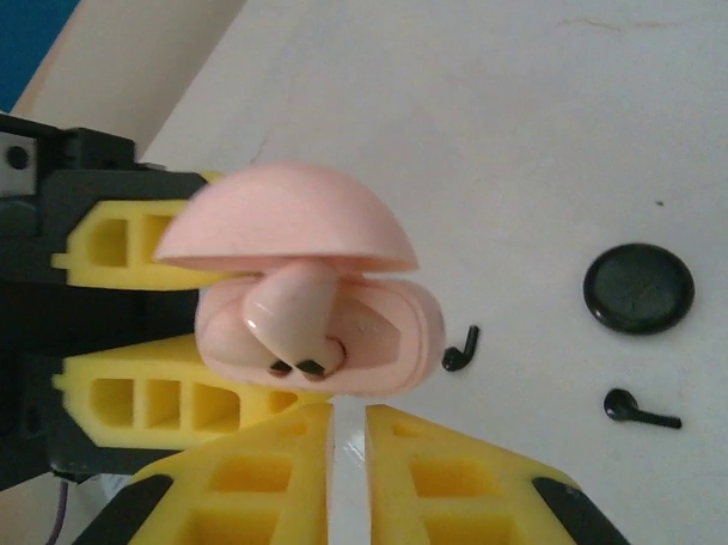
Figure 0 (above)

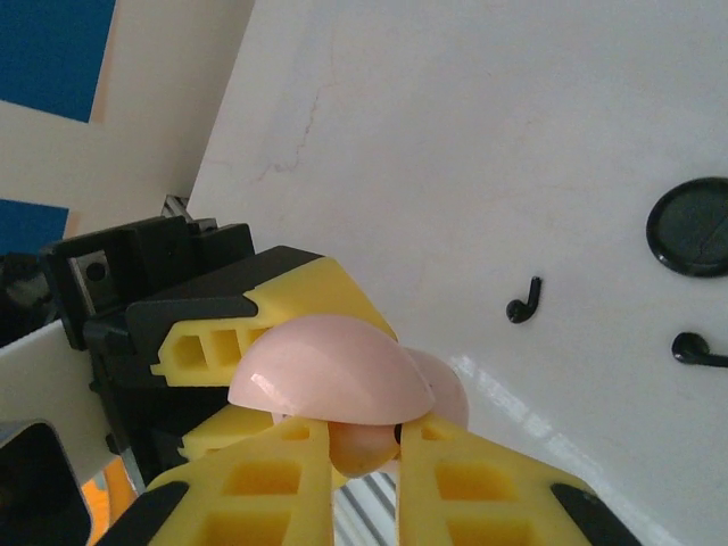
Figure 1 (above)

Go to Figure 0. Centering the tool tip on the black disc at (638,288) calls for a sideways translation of 0.148m right.
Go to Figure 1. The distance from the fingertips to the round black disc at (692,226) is 0.207m.
